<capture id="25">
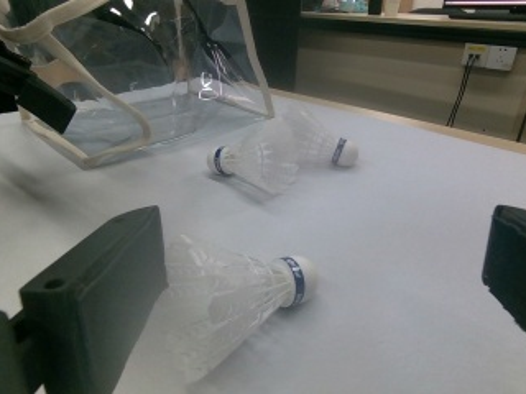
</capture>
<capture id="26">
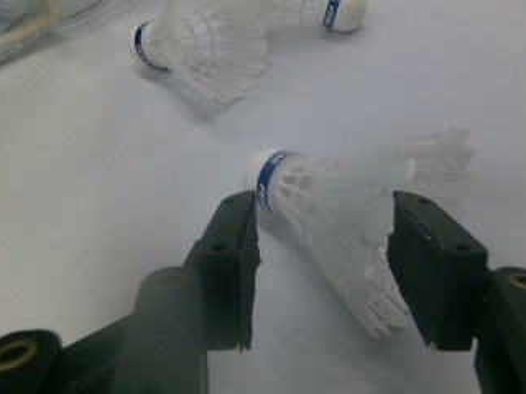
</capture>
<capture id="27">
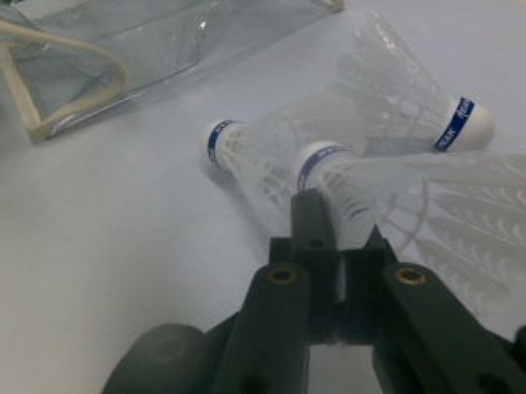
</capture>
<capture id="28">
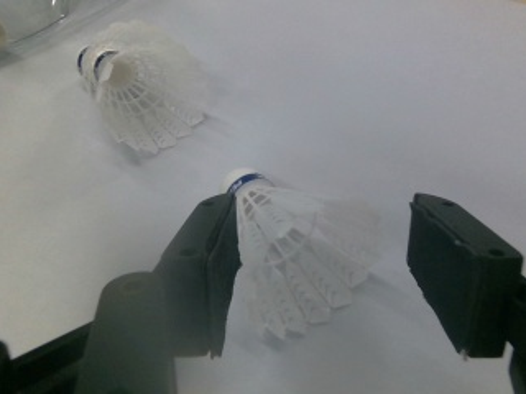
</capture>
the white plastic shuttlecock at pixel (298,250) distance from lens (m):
0.17
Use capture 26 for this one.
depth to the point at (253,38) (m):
0.21
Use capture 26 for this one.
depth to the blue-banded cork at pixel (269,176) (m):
0.12
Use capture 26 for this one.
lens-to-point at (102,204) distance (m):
0.17
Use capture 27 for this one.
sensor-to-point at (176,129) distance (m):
0.22
